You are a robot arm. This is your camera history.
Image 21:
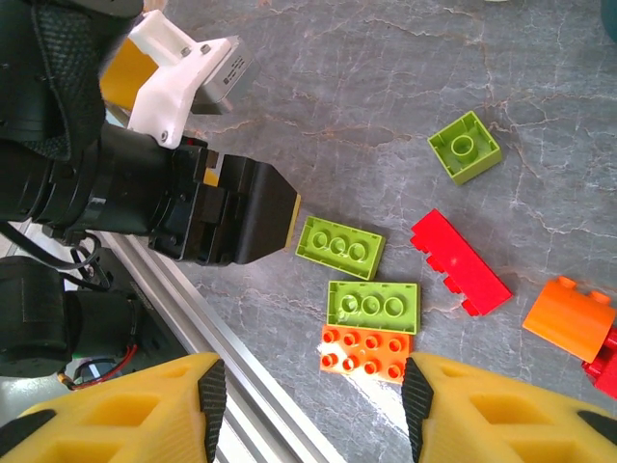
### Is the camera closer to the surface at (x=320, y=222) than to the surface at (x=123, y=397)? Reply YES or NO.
NO

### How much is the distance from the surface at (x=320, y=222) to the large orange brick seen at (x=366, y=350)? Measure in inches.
3.9 inches

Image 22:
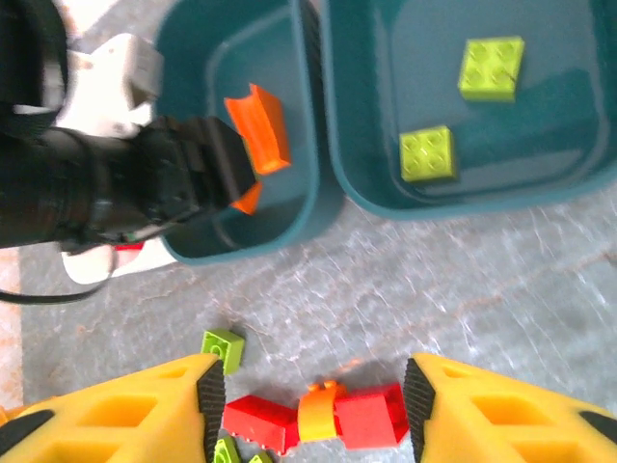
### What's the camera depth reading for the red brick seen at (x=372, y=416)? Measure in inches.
9.7 inches

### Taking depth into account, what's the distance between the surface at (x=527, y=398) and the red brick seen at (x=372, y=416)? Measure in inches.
7.9 inches

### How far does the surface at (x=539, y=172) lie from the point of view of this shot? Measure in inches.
9.1 inches

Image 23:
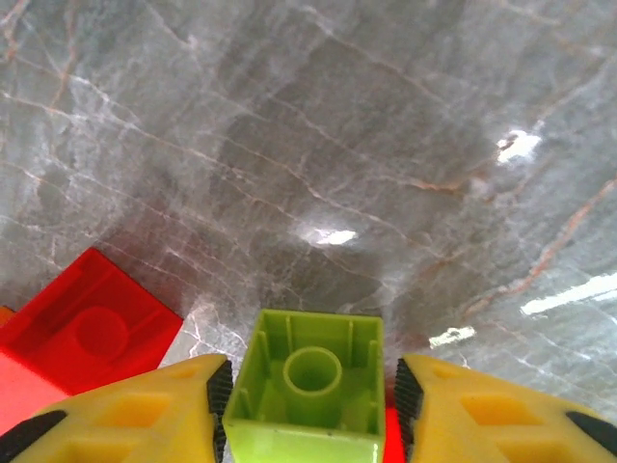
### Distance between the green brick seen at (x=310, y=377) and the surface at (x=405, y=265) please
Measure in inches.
1.4 inches

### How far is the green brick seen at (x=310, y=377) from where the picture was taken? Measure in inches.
3.6 inches

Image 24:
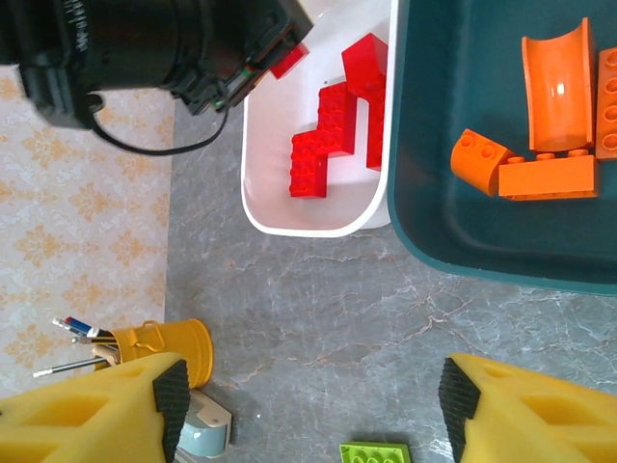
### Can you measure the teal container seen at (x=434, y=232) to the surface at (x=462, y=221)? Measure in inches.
1.2 inches

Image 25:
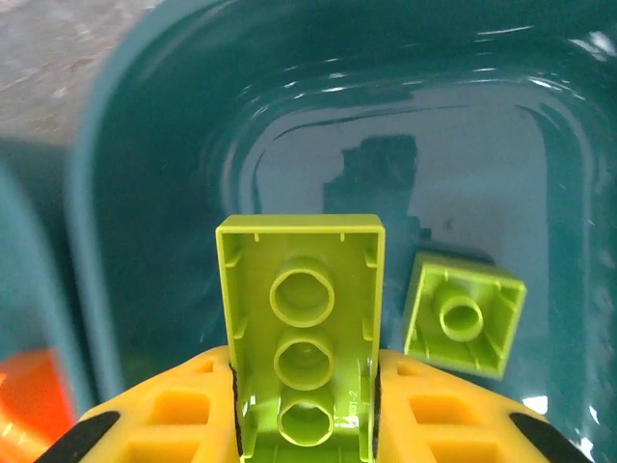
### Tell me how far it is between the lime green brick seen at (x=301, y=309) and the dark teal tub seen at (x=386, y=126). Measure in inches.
3.1 inches

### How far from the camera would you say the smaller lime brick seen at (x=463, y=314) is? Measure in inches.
4.9 inches

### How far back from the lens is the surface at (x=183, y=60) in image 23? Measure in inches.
2.7 inches

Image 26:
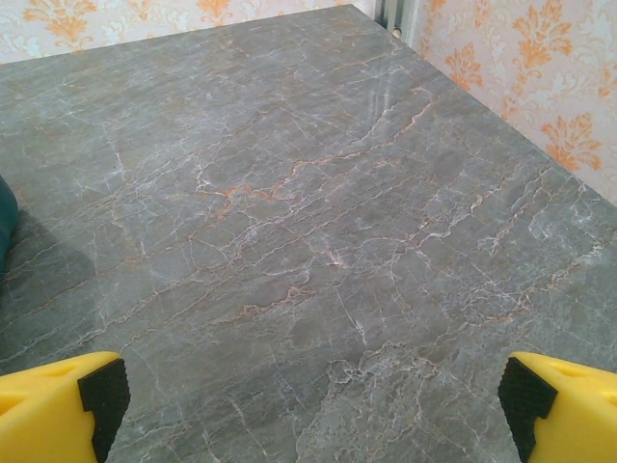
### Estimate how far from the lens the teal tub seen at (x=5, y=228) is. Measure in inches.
7.9 inches

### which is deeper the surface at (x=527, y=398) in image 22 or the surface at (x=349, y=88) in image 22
the surface at (x=349, y=88) in image 22

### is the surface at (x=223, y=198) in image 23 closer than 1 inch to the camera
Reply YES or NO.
NO

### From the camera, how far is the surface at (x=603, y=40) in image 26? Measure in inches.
10.3 inches

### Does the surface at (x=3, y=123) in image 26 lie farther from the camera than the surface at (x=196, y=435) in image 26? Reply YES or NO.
YES

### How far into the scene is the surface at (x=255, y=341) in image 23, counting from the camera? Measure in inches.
3.5 inches

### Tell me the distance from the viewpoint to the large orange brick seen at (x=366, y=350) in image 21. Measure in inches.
9.9 inches

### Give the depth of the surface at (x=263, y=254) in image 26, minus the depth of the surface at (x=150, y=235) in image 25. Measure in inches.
3.5 inches

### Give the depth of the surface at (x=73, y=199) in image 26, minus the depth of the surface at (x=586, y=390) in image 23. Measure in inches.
5.3 inches

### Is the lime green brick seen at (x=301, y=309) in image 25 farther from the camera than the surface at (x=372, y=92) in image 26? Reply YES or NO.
NO

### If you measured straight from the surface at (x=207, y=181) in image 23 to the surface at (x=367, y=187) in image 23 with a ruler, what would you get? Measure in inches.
1.3 inches

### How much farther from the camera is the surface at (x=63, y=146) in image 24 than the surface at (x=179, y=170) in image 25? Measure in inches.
17.2 inches

